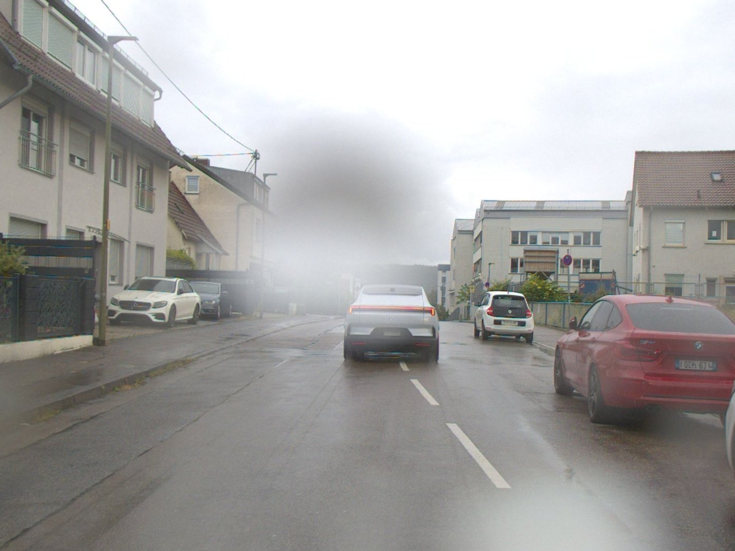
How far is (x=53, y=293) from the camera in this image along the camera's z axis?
18.0m

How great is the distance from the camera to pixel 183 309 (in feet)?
87.0

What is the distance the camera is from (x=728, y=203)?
49.9 metres

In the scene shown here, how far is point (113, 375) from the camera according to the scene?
13055 mm

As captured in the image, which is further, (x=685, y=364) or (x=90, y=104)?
(x=90, y=104)

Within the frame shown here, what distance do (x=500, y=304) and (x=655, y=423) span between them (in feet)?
59.1

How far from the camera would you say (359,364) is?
53.1 ft

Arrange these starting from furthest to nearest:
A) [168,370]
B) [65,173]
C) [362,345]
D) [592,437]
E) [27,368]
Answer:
[65,173] → [362,345] → [168,370] → [27,368] → [592,437]

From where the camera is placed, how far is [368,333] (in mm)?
16418

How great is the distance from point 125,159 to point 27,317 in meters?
16.7

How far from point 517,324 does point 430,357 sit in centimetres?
1079

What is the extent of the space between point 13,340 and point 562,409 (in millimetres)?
9289

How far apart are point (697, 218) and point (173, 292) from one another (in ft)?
119

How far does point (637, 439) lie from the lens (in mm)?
8904

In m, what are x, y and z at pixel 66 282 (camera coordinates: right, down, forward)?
(-5.76, 0.13, 16.30)

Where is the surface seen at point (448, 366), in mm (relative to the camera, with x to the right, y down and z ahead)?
(1540, 1652, 15962)

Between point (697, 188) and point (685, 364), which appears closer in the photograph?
point (685, 364)

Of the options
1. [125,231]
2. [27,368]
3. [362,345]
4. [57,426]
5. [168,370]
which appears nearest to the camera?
[57,426]

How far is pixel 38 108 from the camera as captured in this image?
919 inches

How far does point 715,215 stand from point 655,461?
46879 millimetres

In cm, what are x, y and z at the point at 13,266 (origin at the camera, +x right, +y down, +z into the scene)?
(-676, -16, 1631)

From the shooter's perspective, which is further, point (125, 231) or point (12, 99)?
point (125, 231)

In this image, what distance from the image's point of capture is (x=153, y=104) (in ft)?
110
